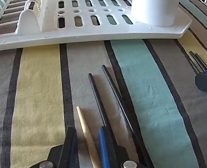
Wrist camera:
Prompt: How much deeper does the spot at pixel (104,50) sit in the image than the spot at pixel (134,127)? Roughly is fine.
Response: Approximately 6 centimetres.

Prompt: How much deeper does the spot at pixel (2,64) sit in the image than the wooden chopstick at (82,119)? Roughly is fine.
Response: Approximately 3 centimetres.

Prompt: How much deeper does the spot at pixel (62,4) sit in the image than the spot at pixel (28,153)? Roughly is fine.
Response: Approximately 15 centimetres.

Prompt: From the camera, how far is the spot at pixel (123,130)? Roughly is fine.
Response: Approximately 13 centimetres.

Prompt: Distance of the spot at pixel (175,144) from the lens? Roughly is fine.
Response: Approximately 13 centimetres.

Prompt: Say how far the spot at pixel (62,4) is from the wooden chopstick at (82,119). Roughly is fine.
Response: Approximately 21 centimetres.

